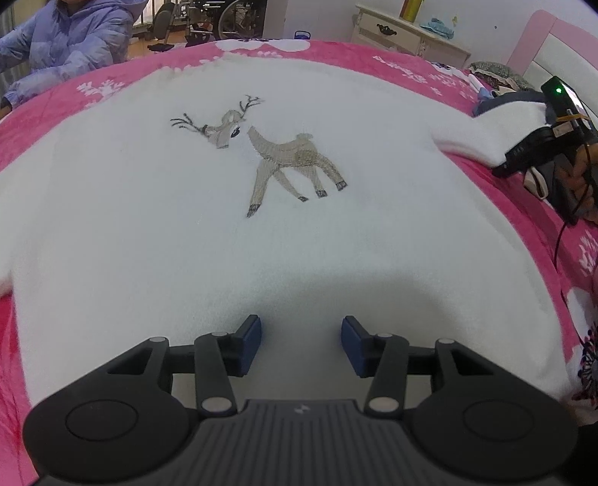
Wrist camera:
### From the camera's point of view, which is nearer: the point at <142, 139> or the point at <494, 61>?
The point at <142, 139>.

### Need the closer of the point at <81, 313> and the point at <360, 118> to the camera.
The point at <81, 313>.

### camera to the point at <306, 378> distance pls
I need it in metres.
Approximately 0.148 m.

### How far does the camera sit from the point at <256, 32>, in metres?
Approximately 1.493 m.

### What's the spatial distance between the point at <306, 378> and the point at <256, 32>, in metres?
Approximately 2.028 m.

